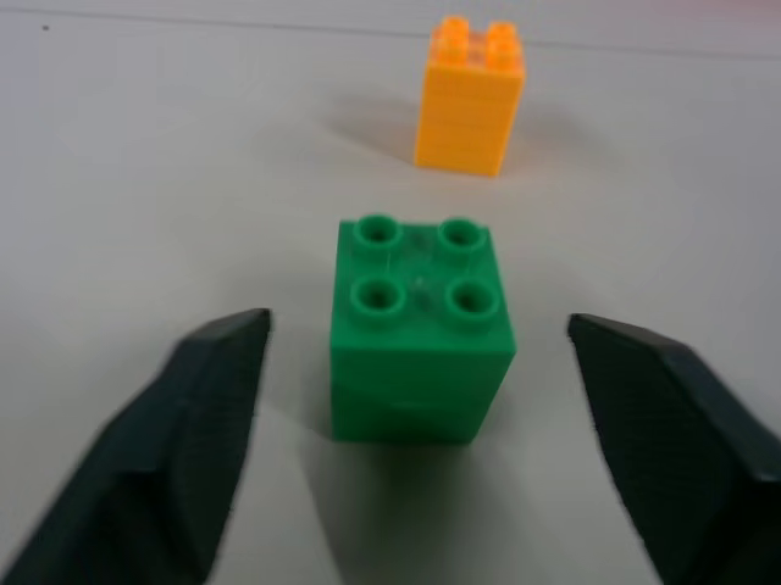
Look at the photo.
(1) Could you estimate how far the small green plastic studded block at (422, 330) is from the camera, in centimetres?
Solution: 8.7 centimetres
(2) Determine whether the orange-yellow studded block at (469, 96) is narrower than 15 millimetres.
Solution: no
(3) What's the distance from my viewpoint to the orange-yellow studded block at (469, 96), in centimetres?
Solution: 16.5 centimetres
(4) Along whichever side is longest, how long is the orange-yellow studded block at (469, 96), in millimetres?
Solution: 50 millimetres
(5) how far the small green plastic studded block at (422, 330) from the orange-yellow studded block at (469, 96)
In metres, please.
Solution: 0.110 metres
